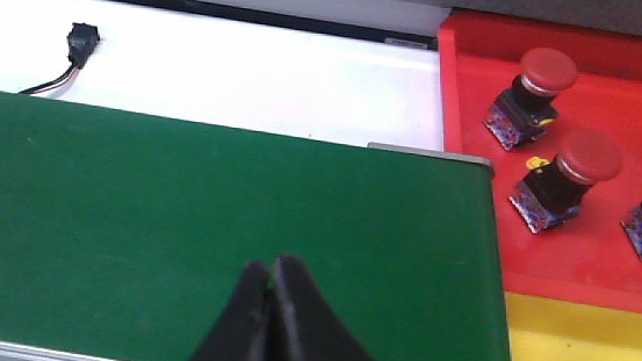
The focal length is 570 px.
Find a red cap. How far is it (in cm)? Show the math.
Position in the image: (547, 67)
Opposite edges: (523, 70), (576, 70)
Apparent size = 576 - 523 = 53 px
Actual size ≈ 3.5 cm
Depth = focal length × actual size / apparent size = 570 × 3.5 / 53 = 37.6 cm
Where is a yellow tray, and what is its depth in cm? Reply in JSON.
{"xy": [574, 349], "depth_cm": 35.5}
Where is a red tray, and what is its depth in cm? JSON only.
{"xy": [584, 260], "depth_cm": 39.1}
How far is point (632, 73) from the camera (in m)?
0.489
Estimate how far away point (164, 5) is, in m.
0.523
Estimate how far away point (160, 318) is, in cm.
28.2
